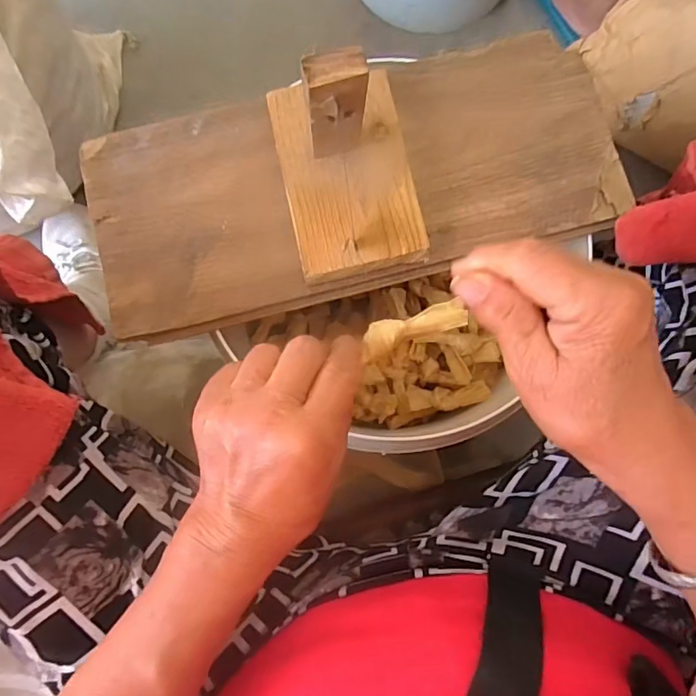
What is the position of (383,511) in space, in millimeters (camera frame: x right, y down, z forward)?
(34, 156, 498)

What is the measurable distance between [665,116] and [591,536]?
1.874 feet

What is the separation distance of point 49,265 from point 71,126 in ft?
0.67

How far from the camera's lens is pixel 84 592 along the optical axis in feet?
1.00

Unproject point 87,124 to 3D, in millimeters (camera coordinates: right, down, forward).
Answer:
(-314, -270, 631)

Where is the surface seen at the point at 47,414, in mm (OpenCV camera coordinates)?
(-171, 38, 297)

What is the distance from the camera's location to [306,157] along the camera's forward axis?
37.3 centimetres

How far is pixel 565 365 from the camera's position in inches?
8.87

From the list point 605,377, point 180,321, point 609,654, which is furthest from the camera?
point 180,321

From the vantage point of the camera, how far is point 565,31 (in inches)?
29.87

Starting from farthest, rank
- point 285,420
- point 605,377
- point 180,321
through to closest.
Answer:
point 180,321, point 285,420, point 605,377

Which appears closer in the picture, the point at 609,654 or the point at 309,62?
the point at 309,62

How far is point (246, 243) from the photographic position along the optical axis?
0.39 metres

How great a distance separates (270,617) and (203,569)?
0.368ft

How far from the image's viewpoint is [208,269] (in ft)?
1.26

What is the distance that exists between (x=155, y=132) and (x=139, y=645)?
0.34 m

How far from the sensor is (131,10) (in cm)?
78.8

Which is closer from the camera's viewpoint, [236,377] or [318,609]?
[236,377]

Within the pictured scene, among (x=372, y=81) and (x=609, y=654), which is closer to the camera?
(x=609, y=654)

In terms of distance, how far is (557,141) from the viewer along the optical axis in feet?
1.29

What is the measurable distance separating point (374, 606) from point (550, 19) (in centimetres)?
83.9

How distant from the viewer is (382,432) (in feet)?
1.60

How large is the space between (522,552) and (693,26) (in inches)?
24.31
